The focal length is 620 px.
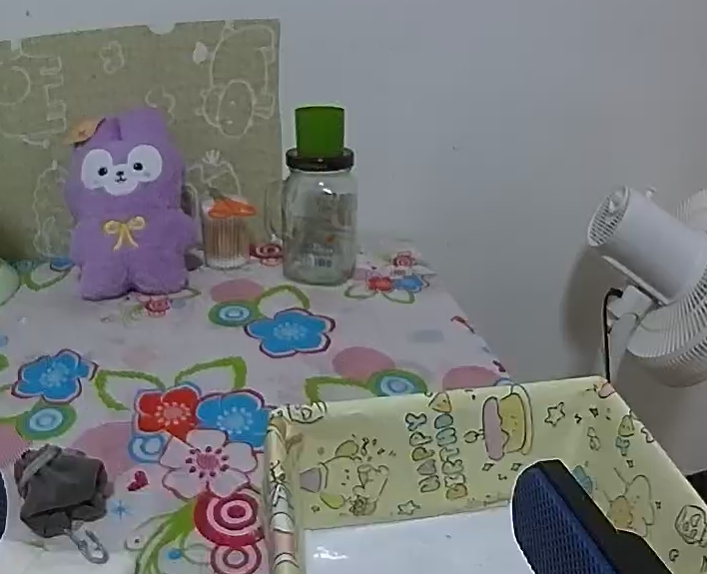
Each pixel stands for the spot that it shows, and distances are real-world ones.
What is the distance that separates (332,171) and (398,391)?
0.813 feet

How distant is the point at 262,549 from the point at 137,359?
24.7 centimetres

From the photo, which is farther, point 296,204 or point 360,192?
point 360,192

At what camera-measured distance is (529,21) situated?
2.438 feet

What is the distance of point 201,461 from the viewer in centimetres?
40.3

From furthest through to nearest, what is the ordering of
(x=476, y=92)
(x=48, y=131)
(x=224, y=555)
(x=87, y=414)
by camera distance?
(x=476, y=92)
(x=48, y=131)
(x=87, y=414)
(x=224, y=555)

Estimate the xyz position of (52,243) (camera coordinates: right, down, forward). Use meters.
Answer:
(-0.386, -0.058, 0.725)

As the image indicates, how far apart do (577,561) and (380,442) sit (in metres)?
0.230

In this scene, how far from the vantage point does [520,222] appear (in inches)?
33.83

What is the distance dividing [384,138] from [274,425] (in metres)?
0.548

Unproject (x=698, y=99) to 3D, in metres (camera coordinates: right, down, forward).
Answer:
(0.561, -0.292, 0.841)

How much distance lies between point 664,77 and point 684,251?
0.288 m

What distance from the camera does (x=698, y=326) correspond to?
681 mm

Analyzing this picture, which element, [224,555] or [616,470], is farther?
[224,555]

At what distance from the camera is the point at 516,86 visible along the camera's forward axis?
0.776m

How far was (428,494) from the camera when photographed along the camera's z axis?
0.335 meters

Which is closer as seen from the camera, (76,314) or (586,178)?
(76,314)

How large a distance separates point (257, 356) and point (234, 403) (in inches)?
2.79

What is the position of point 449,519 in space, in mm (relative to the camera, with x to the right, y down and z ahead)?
(61, 138, 349)

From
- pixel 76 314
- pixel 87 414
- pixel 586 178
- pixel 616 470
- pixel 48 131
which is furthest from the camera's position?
pixel 586 178

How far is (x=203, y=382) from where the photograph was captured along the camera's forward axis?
0.492 metres

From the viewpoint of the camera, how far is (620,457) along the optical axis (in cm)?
30.3

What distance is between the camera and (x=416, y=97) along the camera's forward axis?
2.475 feet
